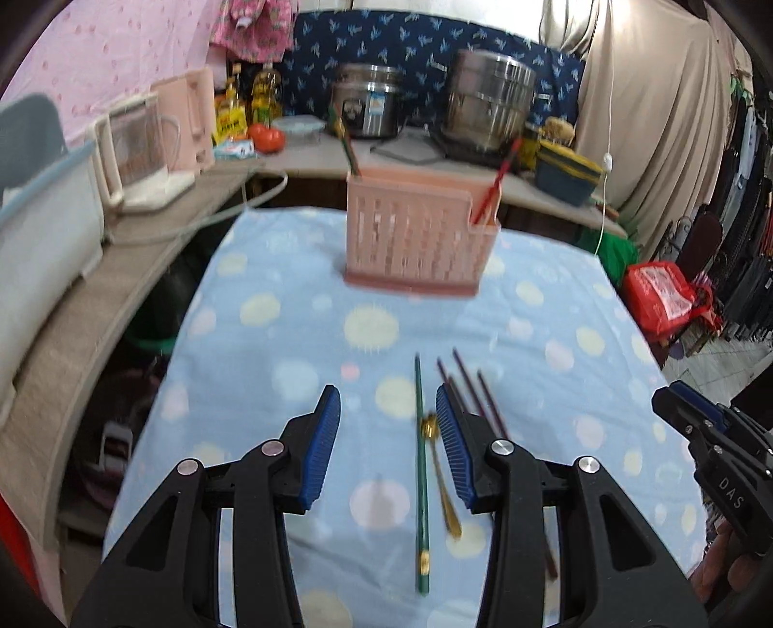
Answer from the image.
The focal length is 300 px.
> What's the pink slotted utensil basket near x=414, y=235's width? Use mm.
approx. 180 mm
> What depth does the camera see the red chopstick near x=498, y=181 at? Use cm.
approx. 33.4 cm
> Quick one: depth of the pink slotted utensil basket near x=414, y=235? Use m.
approx. 0.334 m
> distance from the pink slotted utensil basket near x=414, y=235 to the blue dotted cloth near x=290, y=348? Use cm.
approx. 18.8 cm
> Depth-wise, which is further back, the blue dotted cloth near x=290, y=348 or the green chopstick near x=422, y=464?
the blue dotted cloth
